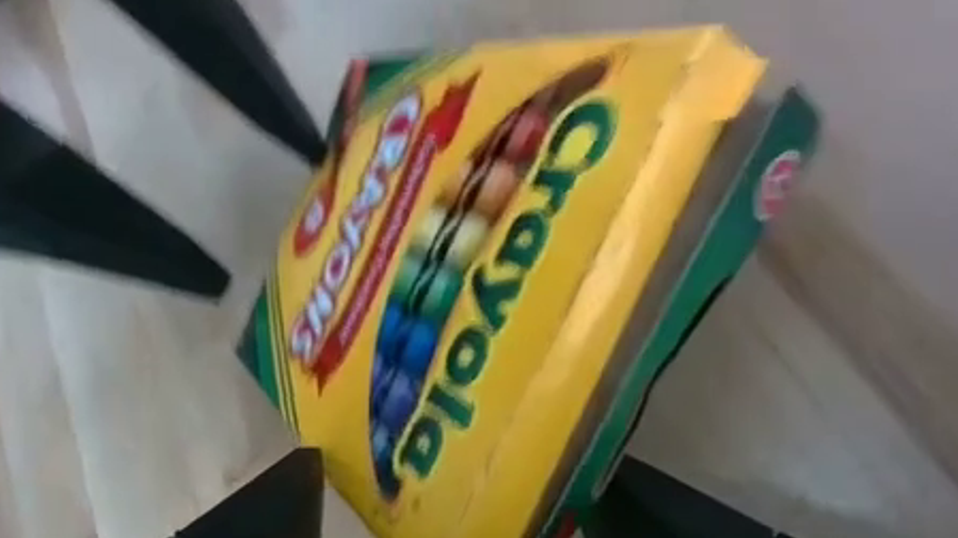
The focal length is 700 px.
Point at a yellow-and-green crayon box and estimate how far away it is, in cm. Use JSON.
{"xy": [553, 180], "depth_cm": 7.9}
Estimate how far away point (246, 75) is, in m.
0.142
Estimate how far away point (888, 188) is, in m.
0.094
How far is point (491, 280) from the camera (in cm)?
8.4
